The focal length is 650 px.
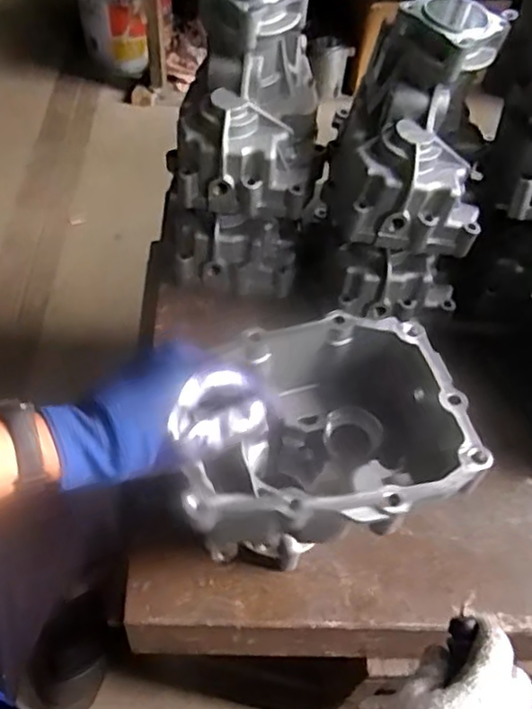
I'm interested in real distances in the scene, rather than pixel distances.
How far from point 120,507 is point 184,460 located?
231 mm

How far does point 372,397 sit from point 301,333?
0.094 m

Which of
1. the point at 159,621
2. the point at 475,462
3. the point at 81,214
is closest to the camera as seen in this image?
the point at 475,462

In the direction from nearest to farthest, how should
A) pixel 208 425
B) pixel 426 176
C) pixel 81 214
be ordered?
pixel 208 425, pixel 426 176, pixel 81 214

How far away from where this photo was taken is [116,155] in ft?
5.808

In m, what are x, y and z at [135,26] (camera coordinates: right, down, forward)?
(-0.388, -0.938, 1.961)

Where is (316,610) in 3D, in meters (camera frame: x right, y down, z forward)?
(0.047, 0.248, 0.599)

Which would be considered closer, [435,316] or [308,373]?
[308,373]

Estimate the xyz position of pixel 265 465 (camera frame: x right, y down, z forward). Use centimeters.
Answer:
(-0.2, 11.1, 62.1)

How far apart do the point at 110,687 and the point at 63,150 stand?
4.685 ft

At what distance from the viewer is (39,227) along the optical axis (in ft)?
5.142

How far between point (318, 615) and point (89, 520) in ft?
0.797

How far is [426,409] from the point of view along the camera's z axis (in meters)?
0.581

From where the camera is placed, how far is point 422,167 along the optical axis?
0.730m

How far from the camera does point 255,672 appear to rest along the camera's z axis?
0.889m

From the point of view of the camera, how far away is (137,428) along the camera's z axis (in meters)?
0.420

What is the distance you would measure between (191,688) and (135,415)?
2.108ft

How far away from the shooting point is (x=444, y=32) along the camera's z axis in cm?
69.4

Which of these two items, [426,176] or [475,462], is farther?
[426,176]

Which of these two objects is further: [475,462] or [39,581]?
[39,581]

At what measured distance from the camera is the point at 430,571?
2.098 feet

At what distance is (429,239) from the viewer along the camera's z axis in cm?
77.9

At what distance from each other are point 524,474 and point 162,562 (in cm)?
41.0
